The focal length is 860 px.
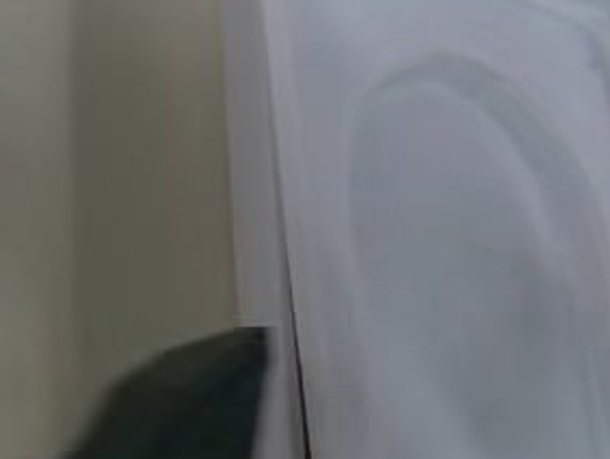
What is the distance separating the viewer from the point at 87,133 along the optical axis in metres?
0.133

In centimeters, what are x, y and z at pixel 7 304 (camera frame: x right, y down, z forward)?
(-3.9, 1.0, 11.9)

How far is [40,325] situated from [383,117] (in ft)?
0.198

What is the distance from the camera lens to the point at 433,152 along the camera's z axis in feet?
0.470

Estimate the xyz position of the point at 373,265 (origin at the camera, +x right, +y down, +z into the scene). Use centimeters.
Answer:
(1.0, 0.5, 12.6)

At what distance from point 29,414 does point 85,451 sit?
0.042m

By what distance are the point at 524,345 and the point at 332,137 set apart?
0.046 metres

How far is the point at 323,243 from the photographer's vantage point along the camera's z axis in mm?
119

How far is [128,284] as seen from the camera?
0.414ft

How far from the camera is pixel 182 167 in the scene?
136 millimetres

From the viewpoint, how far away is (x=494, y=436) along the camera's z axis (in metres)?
0.127

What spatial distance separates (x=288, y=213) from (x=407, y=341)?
2.6 centimetres

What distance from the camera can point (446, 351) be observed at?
5.03 inches

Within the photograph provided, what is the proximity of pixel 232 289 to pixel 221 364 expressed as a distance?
3.8cm

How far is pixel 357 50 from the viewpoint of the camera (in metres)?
0.141

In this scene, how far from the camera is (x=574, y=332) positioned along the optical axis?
14.5cm

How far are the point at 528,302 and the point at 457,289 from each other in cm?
1.6

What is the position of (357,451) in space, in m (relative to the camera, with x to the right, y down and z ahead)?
(0.007, 0.029, 0.109)
